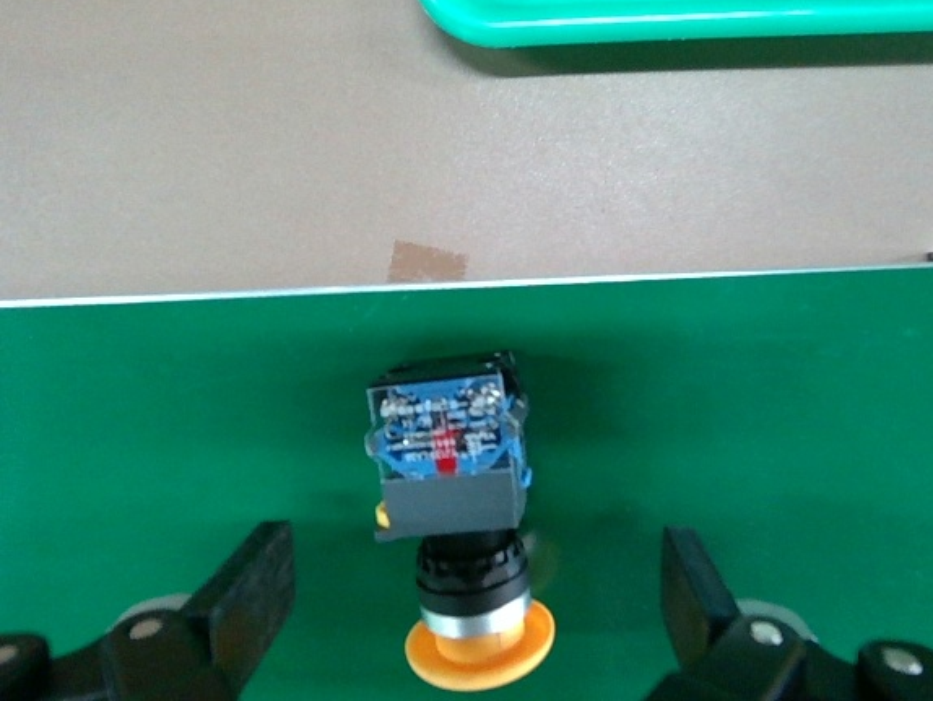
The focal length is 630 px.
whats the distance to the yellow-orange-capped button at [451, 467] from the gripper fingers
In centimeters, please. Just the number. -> 3.0
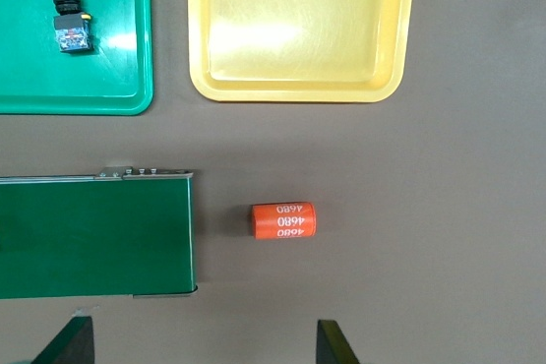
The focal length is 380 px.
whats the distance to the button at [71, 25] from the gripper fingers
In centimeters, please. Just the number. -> 40.8
